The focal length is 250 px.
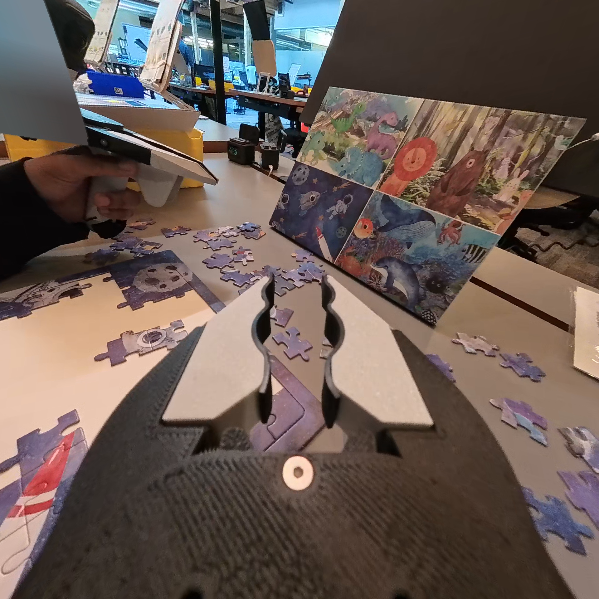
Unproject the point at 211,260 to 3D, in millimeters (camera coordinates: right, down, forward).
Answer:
(-119, -53, 341)

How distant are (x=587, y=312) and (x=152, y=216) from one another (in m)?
0.661

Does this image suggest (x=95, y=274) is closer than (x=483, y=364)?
No

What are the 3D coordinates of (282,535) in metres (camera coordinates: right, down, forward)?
(-0.003, 0.039, 0.042)

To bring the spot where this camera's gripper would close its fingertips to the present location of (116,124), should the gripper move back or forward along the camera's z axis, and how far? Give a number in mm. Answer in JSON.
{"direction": "forward", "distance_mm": 108}

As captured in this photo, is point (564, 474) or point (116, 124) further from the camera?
point (116, 124)

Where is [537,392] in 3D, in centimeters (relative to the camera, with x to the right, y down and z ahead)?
(22.1, 8.7, 23.4)

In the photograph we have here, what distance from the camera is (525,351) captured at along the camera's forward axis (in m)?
0.274

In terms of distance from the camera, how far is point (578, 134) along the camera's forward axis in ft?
0.781

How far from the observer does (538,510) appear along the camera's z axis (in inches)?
6.43

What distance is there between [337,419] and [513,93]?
38.1 cm

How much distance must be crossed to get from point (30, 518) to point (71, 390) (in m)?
0.078

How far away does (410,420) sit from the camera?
0.208 feet

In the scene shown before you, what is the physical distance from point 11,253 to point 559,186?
0.555 m

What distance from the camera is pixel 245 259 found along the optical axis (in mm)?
352

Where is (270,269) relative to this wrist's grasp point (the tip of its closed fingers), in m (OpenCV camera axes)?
(-0.039, -0.026, 0.187)

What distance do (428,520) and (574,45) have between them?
0.411 meters

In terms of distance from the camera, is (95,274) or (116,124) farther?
(95,274)

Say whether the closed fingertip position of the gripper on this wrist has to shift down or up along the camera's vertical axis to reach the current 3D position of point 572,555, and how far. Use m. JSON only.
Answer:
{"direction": "down", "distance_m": 0.165}

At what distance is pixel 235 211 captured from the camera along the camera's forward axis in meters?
0.473

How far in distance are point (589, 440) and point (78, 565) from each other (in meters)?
0.324

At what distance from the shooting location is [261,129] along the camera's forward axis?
9.930ft

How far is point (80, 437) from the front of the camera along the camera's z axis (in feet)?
0.544

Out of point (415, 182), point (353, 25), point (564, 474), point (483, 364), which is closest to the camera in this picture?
point (564, 474)

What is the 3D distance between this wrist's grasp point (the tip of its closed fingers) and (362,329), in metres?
0.069

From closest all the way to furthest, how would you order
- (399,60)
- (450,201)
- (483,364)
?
1. (483,364)
2. (450,201)
3. (399,60)

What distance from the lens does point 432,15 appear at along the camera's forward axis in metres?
0.306
